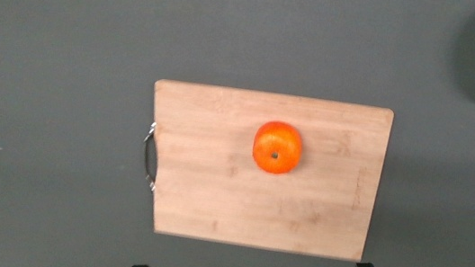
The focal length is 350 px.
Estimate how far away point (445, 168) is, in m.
0.503
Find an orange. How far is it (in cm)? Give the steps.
Position in the image: (278, 139)
Edges: (277, 121), (277, 173)
Size in the image = 173 - 121 = 52 px
Physical size ≈ 7.0 cm
Depth = focal length · physical size / size in the image = 350 · 7.0 / 52 = 47.1 cm
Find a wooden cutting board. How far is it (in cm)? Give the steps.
Position in the image: (212, 195)
Edges: (157, 155), (377, 185)
Size in the image = √((377 - 157)² + (185 - 155)²) = 222 px
Physical size ≈ 32.6 cm
Depth = focal length · physical size / size in the image = 350 · 32.6 / 222 = 51.4 cm
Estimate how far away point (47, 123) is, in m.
0.525
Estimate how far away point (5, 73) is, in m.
0.506
